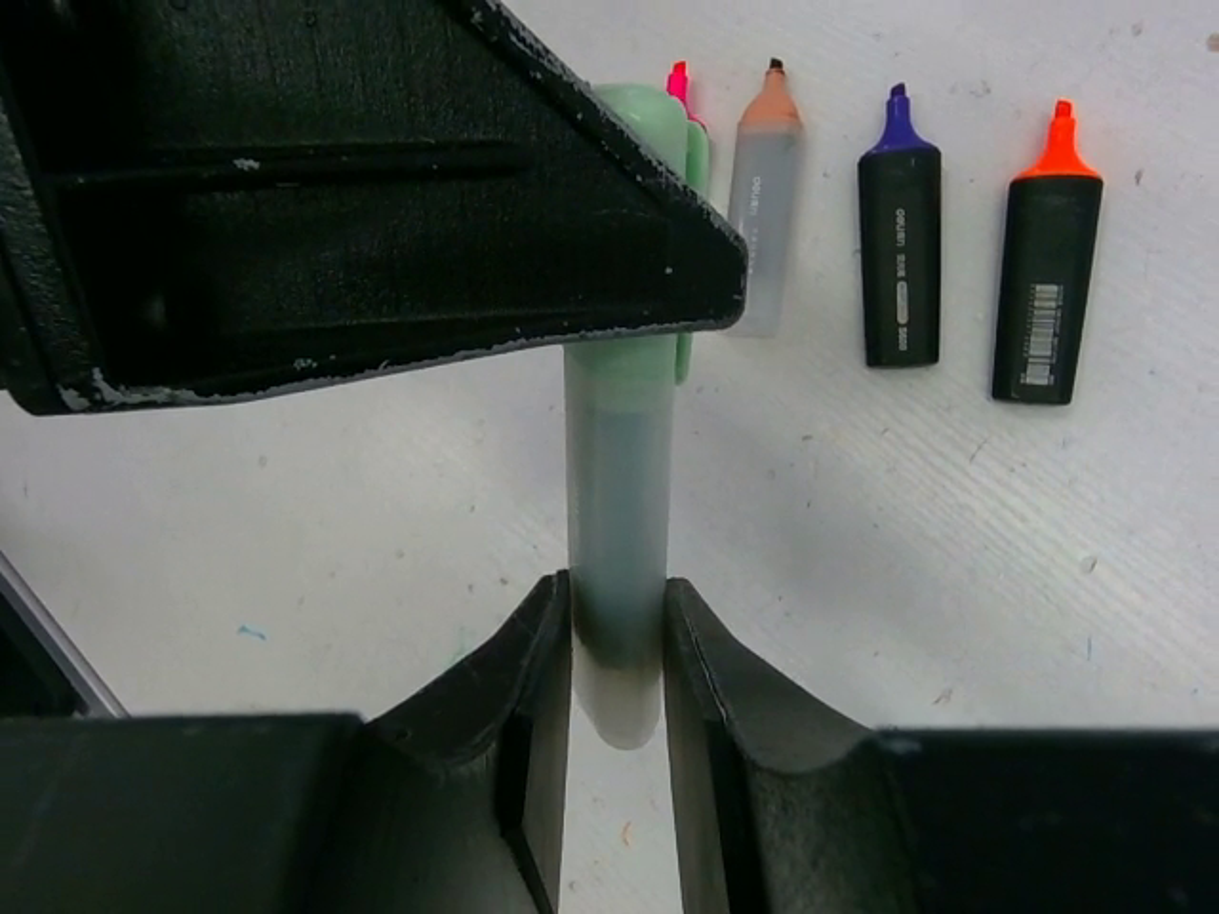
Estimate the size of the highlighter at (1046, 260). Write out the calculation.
Physical span ≈ 10.0 cm
Edges: (1029, 403), (1066, 101)
Span in pixels = √((1066 − 1029)² + (403 − 101)²) = 304 px
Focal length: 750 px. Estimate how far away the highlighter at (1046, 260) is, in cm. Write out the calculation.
Depth = focal length × physical span / span in pixels = 750 × 10.0 / 304 = 24.7 cm
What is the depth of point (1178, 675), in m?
0.236
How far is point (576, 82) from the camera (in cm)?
8.7
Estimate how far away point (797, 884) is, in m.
0.047
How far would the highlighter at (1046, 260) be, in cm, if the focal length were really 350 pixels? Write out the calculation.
Depth = focal length × physical span / span in pixels = 350 × 10.0 / 304 = 11.5 cm
